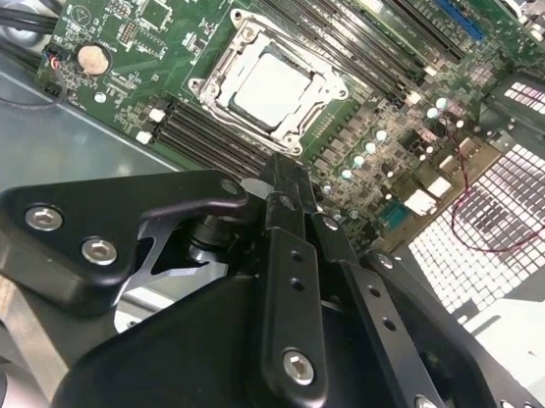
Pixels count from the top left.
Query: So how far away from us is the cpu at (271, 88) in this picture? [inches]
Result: approximately 11.0 in
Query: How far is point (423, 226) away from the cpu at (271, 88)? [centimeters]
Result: approximately 16.8 cm
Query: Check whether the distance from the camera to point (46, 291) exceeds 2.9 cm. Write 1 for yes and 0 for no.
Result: 1
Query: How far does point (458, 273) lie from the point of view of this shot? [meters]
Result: approximately 0.278 m
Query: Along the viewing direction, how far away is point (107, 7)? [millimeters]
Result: approximately 249 mm
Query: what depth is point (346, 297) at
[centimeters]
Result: approximately 9.3 cm
